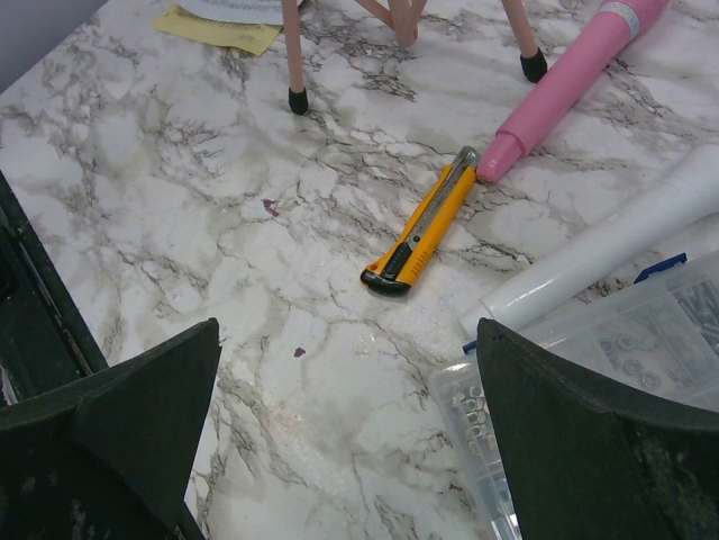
To grasp the white microphone, the jaws have to slide right.
In this image, the depth of the white microphone is roughly twenty-eight centimetres.
